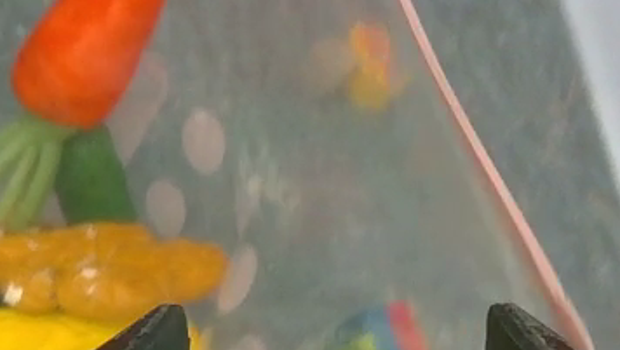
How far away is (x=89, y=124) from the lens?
0.30 m

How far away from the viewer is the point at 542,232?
2.098 feet

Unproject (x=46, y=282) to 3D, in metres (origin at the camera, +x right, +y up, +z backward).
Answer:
(-0.095, -0.039, -0.274)

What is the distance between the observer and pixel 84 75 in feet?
0.95

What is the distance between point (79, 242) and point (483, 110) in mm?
461

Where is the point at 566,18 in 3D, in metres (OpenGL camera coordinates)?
(0.293, 0.177, -0.858)

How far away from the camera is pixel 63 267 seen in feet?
0.92

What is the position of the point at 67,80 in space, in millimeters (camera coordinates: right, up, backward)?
(-90, 34, -288)

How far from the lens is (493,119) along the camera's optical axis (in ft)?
2.23

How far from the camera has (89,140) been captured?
0.31 meters

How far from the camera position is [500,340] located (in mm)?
132

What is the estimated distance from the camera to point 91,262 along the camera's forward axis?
0.931 feet

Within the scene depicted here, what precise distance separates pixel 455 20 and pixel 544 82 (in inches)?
4.63

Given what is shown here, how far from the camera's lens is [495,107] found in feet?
2.27
